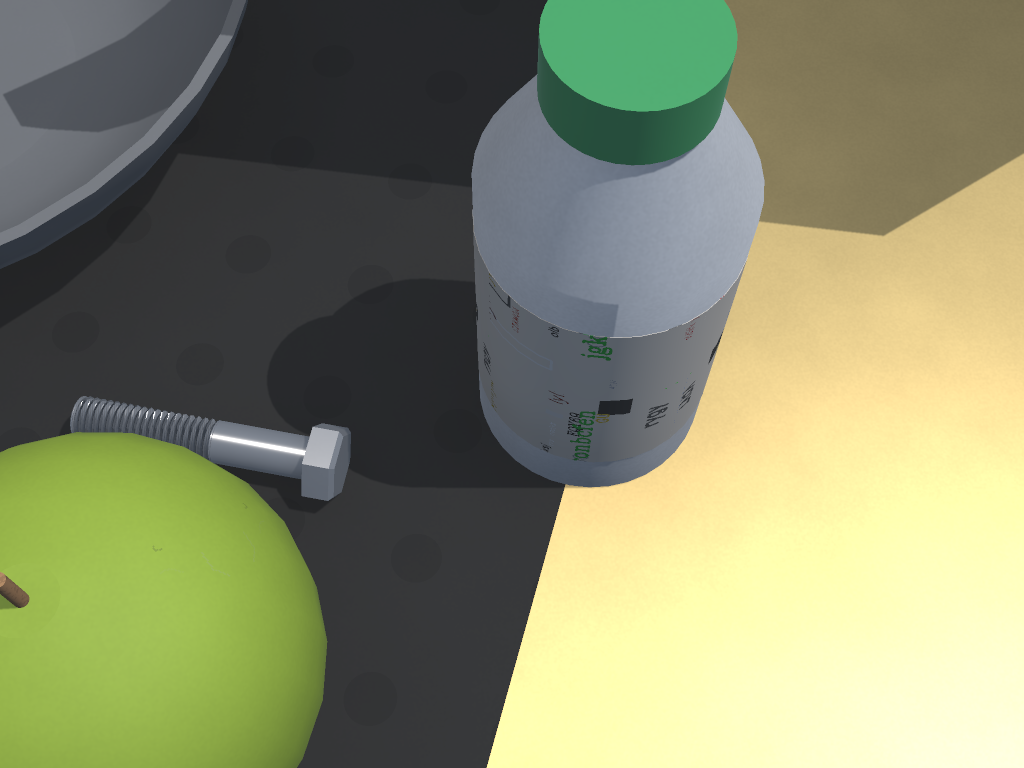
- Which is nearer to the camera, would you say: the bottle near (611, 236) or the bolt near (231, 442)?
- The bottle
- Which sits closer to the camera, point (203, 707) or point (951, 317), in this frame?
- Point (203, 707)
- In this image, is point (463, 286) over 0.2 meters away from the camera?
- Yes
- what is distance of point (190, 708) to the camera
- 0.195 meters
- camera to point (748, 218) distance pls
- 0.213 meters
